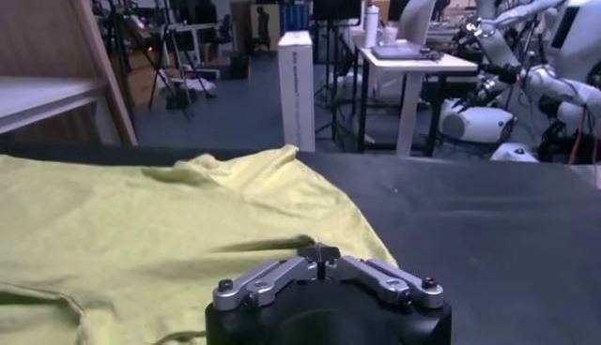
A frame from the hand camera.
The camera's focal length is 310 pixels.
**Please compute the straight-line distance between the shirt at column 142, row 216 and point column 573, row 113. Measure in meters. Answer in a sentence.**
distance from the shirt at column 142, row 216 to point column 573, row 113 is roughly 1.711m

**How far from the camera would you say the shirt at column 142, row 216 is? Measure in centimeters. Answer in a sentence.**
From where the picture was taken, the shirt at column 142, row 216 is about 34.5cm away.

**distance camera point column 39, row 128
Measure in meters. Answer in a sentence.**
From where the picture was taken, point column 39, row 128 is about 1.173m away.

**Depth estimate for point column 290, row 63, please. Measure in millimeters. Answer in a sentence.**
The distance between the lens and point column 290, row 63 is 1011mm.

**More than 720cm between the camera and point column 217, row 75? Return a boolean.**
False

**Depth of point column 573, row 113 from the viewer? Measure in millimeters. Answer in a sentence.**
Point column 573, row 113 has a depth from the camera of 1333mm.

